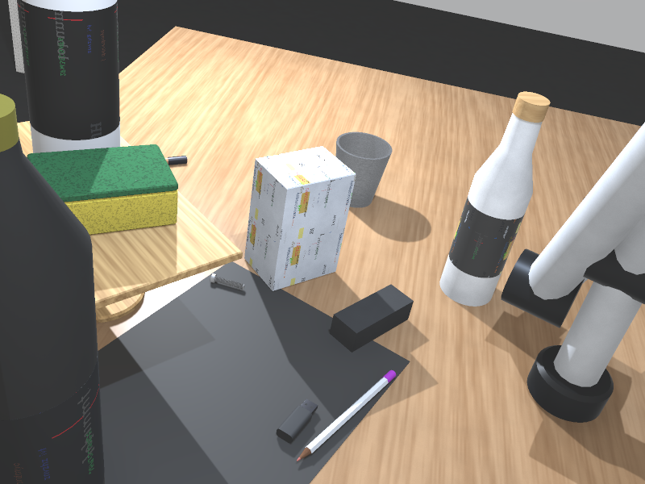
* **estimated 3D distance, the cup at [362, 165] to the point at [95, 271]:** 39.7 centimetres
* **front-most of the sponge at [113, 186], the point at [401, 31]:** The sponge at [113, 186]
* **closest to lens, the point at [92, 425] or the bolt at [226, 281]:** The point at [92, 425]
